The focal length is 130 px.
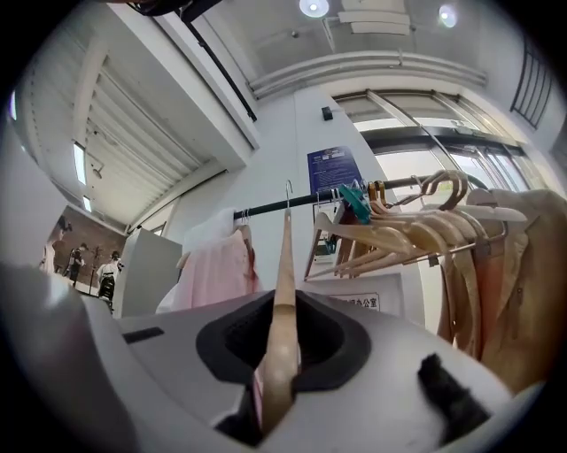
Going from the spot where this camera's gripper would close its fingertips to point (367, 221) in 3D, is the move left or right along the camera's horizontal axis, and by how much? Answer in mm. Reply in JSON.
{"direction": "right", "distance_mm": 125}

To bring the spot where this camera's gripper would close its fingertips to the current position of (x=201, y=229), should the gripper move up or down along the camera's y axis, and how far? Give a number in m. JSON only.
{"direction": "up", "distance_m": 0.039}

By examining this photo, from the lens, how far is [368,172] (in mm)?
656

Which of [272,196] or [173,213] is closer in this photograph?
[272,196]

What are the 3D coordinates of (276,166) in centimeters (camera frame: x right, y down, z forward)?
(-6.3, -47.6, 102.3)

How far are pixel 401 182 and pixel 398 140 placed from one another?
129.8 cm

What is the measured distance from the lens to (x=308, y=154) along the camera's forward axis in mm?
917

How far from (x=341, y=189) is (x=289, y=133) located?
1.355m

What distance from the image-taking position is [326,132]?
0.972 meters

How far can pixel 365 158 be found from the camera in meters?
0.702

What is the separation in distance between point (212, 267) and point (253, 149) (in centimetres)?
150.4

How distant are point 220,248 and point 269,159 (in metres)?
1.084

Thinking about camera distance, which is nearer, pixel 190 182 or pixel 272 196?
pixel 272 196

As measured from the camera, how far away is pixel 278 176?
95.4cm

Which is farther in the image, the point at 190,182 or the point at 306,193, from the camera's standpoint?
the point at 190,182

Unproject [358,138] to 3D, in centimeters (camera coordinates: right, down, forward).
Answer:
(53.4, -63.6, 79.9)

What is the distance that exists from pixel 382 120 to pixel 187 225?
9.689 feet

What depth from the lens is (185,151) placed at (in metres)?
1.310

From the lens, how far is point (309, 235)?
0.641 meters

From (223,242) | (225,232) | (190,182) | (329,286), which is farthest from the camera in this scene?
(190,182)

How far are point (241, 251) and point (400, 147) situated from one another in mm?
1634

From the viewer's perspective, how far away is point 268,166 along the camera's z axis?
1071 mm

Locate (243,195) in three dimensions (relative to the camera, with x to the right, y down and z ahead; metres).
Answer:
(-0.338, -0.251, 1.050)

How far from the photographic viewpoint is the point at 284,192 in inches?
33.72

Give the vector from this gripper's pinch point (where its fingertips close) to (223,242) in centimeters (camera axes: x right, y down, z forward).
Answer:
(-11.6, -1.9, 15.0)

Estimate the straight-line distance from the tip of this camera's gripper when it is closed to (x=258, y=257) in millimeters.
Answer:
634

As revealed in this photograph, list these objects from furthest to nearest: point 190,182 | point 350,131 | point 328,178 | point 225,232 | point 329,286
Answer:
point 190,182, point 350,131, point 328,178, point 329,286, point 225,232
